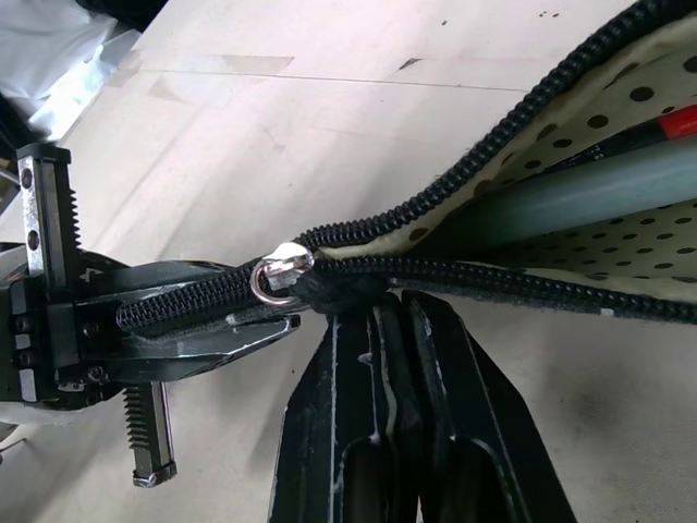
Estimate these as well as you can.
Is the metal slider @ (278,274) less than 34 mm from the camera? no
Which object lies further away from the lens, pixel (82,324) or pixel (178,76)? pixel (178,76)
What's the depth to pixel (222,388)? 200 mm
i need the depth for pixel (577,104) 65 mm
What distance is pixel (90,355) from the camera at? 119 mm
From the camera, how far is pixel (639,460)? 116 mm
